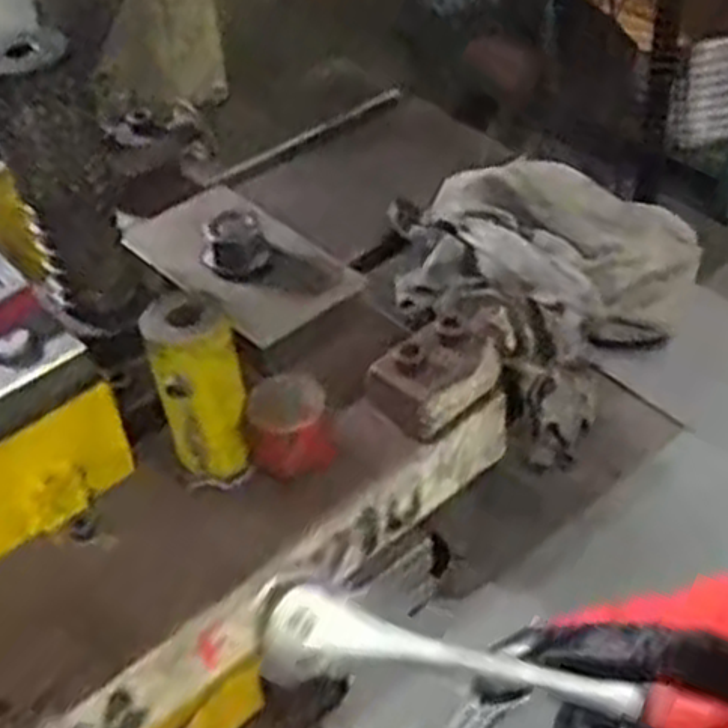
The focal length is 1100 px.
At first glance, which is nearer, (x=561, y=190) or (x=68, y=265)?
(x=68, y=265)

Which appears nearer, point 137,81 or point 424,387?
point 424,387

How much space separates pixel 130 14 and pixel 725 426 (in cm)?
65.1

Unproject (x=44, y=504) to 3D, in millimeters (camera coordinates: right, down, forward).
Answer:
(-155, 68, 559)

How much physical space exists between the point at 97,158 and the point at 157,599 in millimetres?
214

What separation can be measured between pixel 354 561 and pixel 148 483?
113 millimetres

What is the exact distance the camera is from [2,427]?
0.526 meters

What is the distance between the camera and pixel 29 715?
508 millimetres

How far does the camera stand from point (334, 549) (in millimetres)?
572

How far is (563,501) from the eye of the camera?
0.730 m

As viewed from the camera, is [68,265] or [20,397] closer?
[20,397]

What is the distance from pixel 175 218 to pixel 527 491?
0.289 meters

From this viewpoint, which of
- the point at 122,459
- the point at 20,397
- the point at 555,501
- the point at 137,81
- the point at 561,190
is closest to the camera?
the point at 20,397

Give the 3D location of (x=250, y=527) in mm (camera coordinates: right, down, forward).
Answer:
(-55, 79, 552)

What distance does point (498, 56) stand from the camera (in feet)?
8.992

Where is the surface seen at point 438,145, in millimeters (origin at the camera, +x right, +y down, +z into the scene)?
(70, -208, 1032)

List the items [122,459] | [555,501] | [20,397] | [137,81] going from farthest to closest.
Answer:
[137,81], [555,501], [122,459], [20,397]

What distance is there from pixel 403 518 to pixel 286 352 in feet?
0.403

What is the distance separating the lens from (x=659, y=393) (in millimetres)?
777

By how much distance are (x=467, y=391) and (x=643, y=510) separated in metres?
0.213

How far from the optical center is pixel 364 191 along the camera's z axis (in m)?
1.029

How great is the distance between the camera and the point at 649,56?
257.4 cm

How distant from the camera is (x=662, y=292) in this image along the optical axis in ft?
2.685
